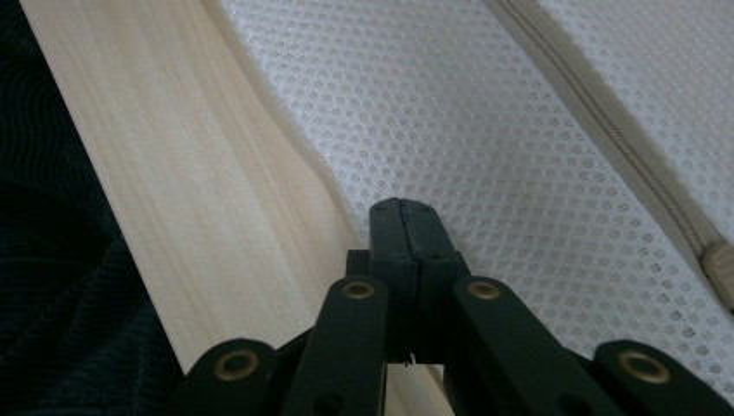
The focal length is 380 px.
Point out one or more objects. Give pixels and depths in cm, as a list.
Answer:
- zipper [606,111]: 11.2 cm

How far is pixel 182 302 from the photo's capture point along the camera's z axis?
115mm

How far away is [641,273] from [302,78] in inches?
4.55

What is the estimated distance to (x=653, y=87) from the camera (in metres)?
0.112

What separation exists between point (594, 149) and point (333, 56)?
0.279 feet

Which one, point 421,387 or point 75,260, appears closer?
point 421,387

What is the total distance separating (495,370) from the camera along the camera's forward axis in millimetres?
49

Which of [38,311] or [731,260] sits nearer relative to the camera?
[731,260]

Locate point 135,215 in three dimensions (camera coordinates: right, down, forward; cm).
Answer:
(-7.4, 0.3, 12.1)

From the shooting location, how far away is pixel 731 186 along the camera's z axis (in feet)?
0.348

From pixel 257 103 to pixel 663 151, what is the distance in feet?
0.410

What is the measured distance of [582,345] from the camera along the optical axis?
0.095 m

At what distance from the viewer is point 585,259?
0.107 metres

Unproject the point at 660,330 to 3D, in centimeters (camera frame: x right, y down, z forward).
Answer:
(7.4, 3.1, 9.3)

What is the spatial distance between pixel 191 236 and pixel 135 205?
2.2cm

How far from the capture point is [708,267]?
10.3cm

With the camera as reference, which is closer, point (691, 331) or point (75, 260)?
point (691, 331)

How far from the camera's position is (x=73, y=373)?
137 millimetres
